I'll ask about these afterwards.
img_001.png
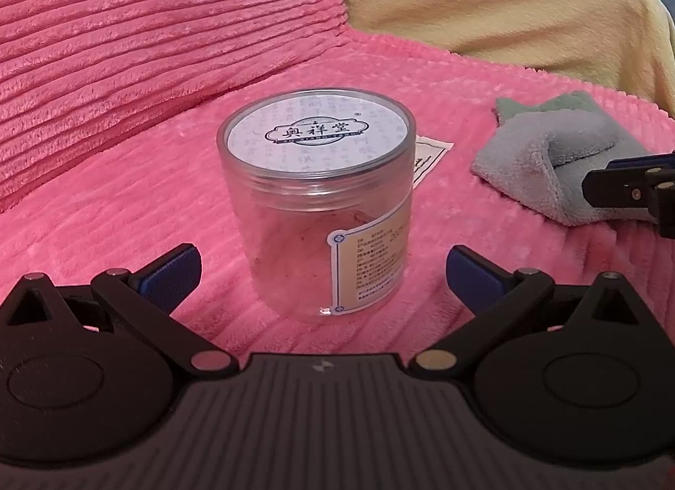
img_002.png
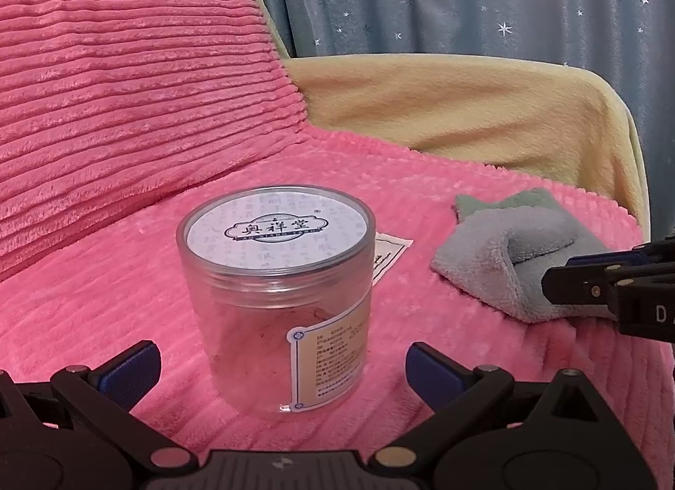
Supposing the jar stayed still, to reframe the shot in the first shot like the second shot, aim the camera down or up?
up
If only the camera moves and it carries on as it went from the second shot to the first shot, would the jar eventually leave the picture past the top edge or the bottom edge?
the top edge
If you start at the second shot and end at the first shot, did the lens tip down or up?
down
